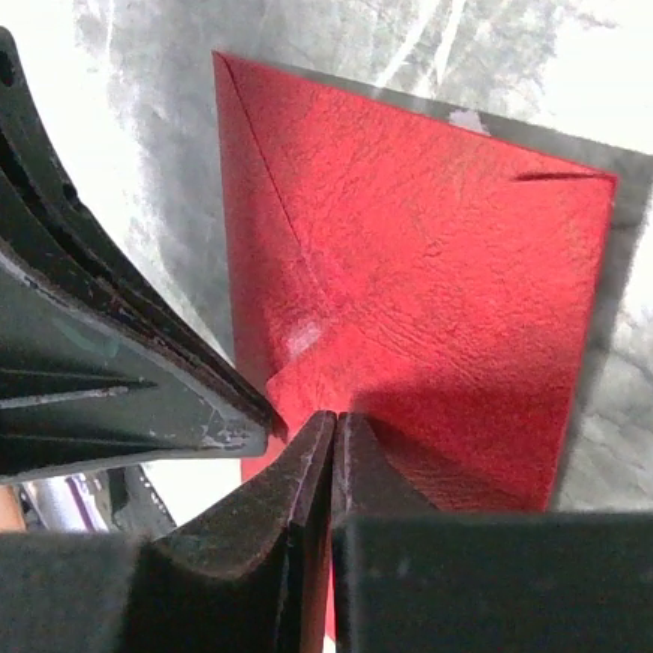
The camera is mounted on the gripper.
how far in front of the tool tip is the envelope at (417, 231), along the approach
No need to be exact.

Roughly 0.01 metres ahead of the tips.

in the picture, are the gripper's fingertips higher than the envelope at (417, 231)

No.

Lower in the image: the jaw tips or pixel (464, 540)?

Pixel (464, 540) is lower in the image.

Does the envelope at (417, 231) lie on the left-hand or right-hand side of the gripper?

My answer: right.

